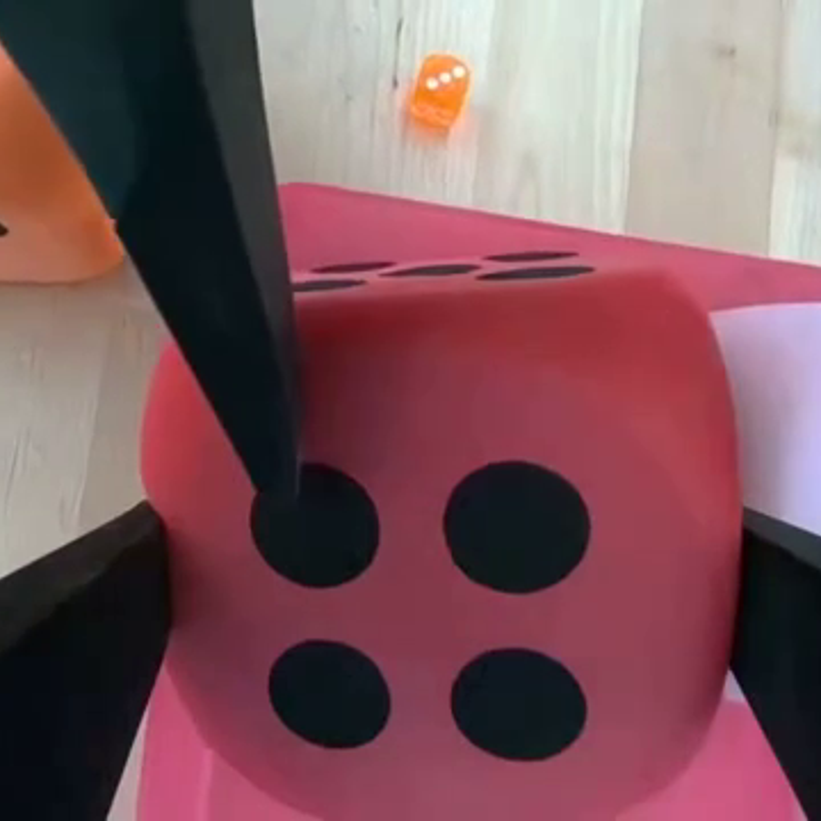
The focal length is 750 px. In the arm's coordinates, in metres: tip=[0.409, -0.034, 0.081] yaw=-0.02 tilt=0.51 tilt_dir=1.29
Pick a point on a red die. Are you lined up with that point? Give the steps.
Red die: at (452, 637)
Going straight down, the gripper lands at: (446, 532)
Gap right in the picture ≈ -0.001 m
Gap up in the picture ≈ -0.014 m
Picture right, in the arm's axes = (cos(yaw), sin(yaw)) = (cos(-0.02), sin(-0.02)) = (1.000, -0.020)
Picture up, in the arm's axes = (-sin(yaw), cos(yaw)) = (0.020, 1.000)
Move = gap right * picture right + gap up * picture up = -0.001 * (1.000, -0.020) + (-0.014) * (0.020, 1.000) = (-0.001, -0.014) m
Goal = tip + move = (0.409, -0.034) + (-0.001, -0.014) = (0.408, -0.048) m
Distance to move = sqrt((-0.001)^2 + (-0.014)^2) = 0.014 m
Lined up (within 0.02 m)? 0.014 < 0.02, so yes
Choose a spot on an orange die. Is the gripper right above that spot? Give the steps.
Orange die: at (441, 87)
Going straight down, the gripper lands at: (446, 532)
Gap right in the picture ≈ 0.019 m
Gap up in the picture ≈ 0.119 m
Picture right, in the arm's axes = (cos(yaw), sin(yaw)) = (cos(-0.02), sin(-0.02)) = (1.000, -0.020)
Picture up, in the arm's axes = (-sin(yaw), cos(yaw)) = (0.020, 1.000)
Move = gap right * picture right + gap up * picture up = 0.019 * (1.000, -0.020) + 0.119 * (0.020, 1.000) = (0.021, 0.119) m
Goal = tip + move = (0.409, -0.034) + (0.021, 0.119) = (0.430, 0.085) m
Distance to move = sqrt(0.021^2 + 0.119^2) = 0.121 m
Lined up (within 0.02 m)? 0.121 >= 0.02, so no
